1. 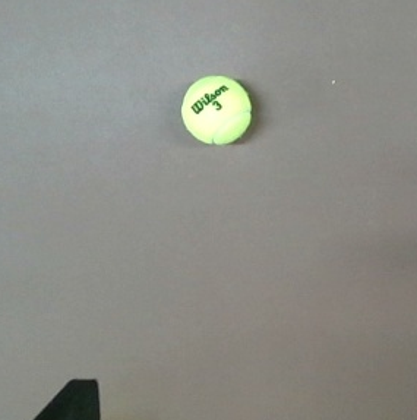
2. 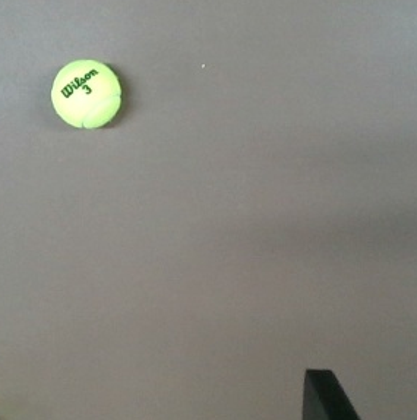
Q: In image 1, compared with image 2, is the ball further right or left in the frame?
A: right
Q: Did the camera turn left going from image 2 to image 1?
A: yes
